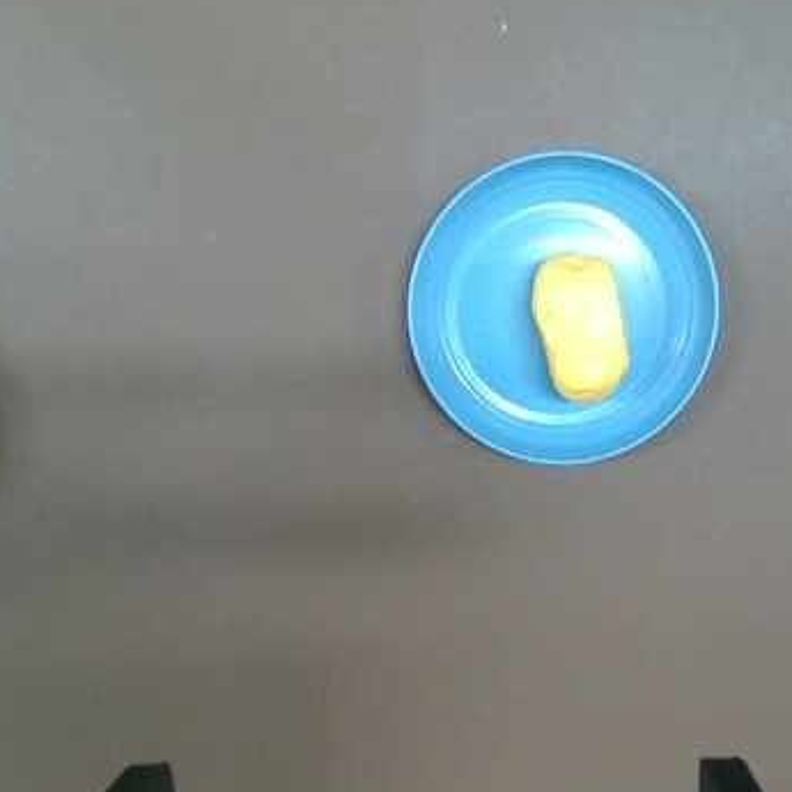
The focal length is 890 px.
Which edge of the potato, left or right as the camera sees it, should a person grab to hold it at the end nearest the gripper? Answer in JSON.
=> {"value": "left"}
From the wrist camera's view, if the gripper slides right, is it moving toward or away from the potato? Answer in JSON.
=> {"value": "toward"}
